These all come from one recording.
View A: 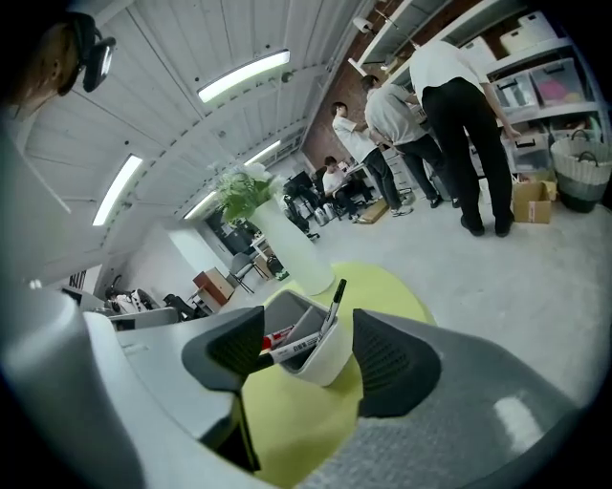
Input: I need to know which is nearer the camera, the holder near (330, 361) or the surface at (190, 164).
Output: holder near (330, 361)
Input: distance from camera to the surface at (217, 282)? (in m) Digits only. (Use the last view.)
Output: 3.28
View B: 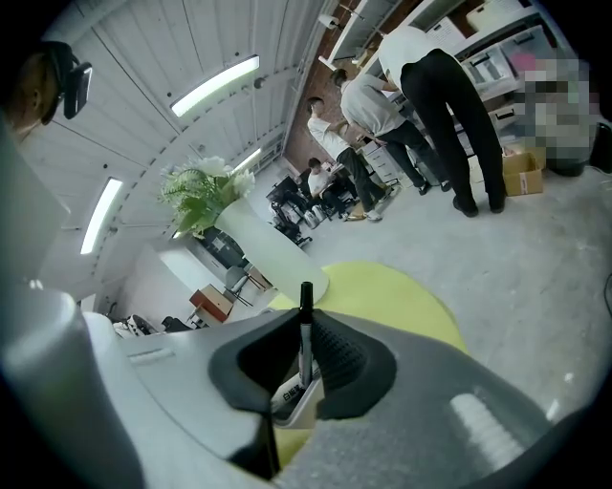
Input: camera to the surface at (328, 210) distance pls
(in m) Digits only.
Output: 3.14
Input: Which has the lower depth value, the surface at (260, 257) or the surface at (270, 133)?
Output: surface at (260, 257)
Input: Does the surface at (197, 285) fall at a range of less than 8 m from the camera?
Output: Yes.
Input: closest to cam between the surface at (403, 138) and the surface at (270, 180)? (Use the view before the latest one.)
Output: surface at (270, 180)
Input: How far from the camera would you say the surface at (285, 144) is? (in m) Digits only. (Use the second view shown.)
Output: 4.34
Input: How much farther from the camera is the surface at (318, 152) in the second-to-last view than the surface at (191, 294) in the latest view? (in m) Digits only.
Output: 1.42
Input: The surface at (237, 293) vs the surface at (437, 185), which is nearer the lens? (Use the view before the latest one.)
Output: surface at (437, 185)
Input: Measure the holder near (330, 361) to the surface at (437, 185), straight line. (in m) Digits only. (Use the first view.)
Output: 1.86
